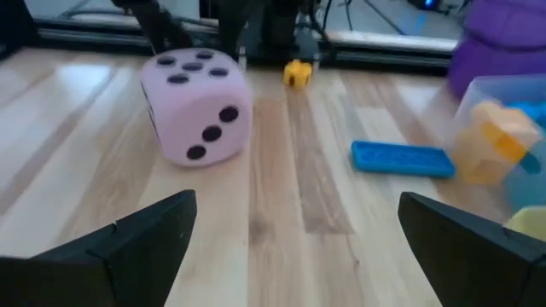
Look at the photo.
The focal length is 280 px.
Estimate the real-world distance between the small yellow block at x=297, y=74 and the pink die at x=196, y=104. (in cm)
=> Around 19.7 centimeters
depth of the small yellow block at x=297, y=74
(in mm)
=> Around 369 millimeters
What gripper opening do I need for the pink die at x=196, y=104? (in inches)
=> Around 3.1 inches
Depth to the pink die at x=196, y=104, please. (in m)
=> Around 0.207 meters
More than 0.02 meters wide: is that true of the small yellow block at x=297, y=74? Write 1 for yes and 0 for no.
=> 1
